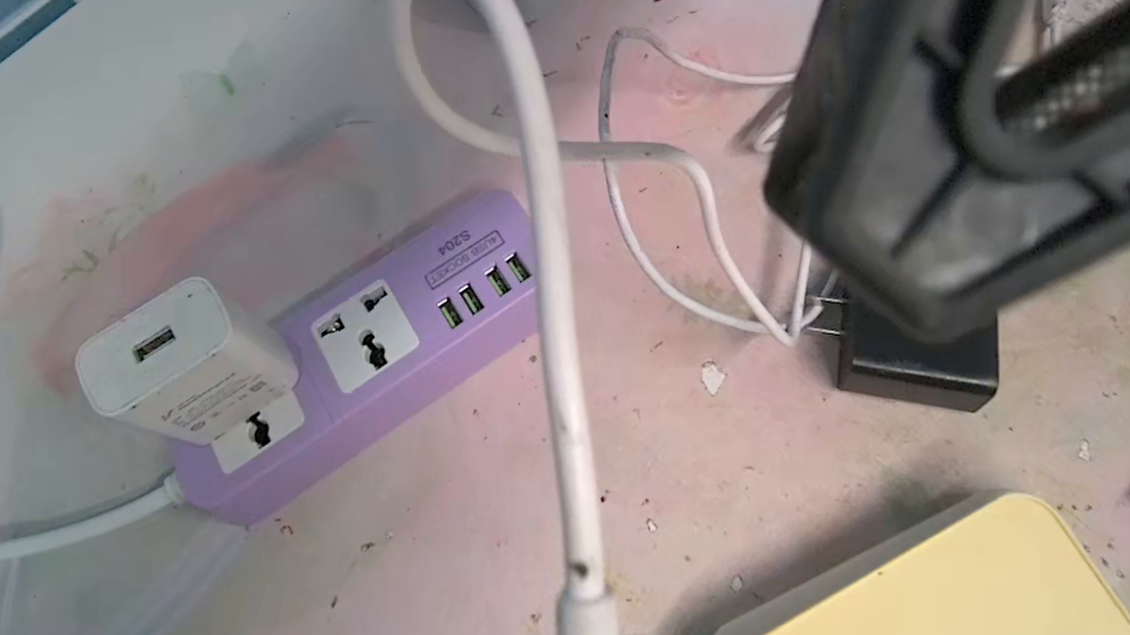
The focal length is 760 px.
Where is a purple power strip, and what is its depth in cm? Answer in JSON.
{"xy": [471, 252], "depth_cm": 30.3}
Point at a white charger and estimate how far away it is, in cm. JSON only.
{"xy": [183, 365], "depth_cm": 23.3}
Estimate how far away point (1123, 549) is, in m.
0.266
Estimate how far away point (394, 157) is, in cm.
36.1
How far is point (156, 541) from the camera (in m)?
0.296
